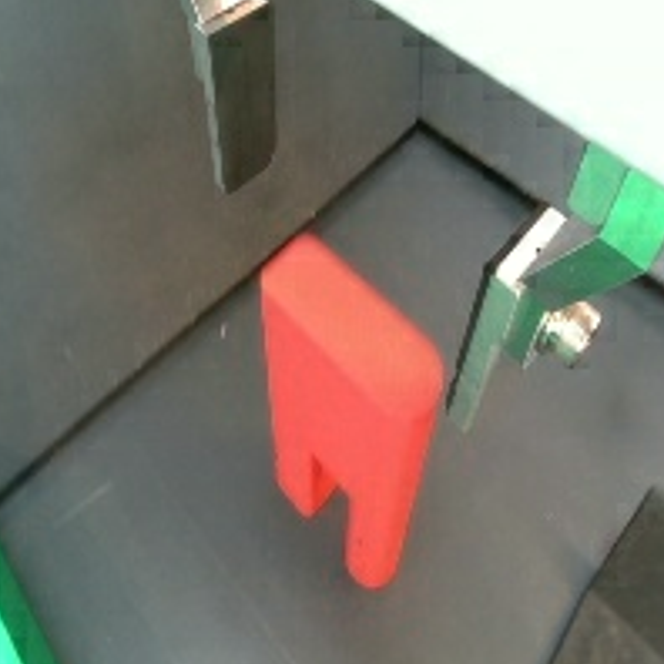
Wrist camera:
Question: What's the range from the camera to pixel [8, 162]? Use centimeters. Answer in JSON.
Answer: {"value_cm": 23.2}

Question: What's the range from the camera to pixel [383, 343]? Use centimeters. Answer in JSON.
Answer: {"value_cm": 15.7}

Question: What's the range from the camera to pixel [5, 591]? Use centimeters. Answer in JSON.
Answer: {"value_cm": 18.6}

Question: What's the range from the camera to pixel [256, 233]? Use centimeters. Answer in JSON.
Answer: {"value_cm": 30.1}

